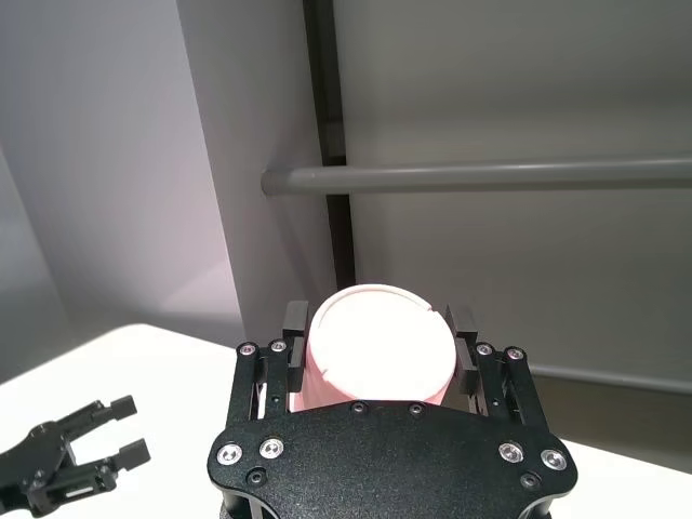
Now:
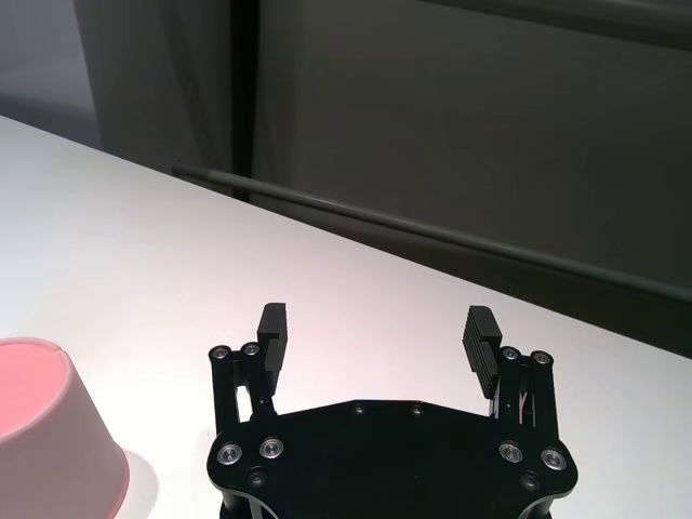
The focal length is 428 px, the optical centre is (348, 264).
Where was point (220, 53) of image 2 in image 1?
[323, 240]
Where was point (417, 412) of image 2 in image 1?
on the gripper
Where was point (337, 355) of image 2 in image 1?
out of view
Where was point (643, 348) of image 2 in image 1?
out of view
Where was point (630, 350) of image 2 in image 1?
out of view
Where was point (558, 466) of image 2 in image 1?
on the gripper
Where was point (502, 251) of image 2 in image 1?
[617, 382]
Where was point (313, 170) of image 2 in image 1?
hidden
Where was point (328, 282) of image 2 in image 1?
hidden
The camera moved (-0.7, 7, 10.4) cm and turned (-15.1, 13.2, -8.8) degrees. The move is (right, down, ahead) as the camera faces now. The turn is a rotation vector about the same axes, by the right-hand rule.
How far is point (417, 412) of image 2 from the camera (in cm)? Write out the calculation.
Match in image 1: it moves with the camera, so can't triangulate
Estimated depth ≈ 11.4 cm
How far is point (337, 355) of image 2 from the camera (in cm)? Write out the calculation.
Match in image 1: out of view, so can't triangulate
Estimated depth ≈ 30.8 cm
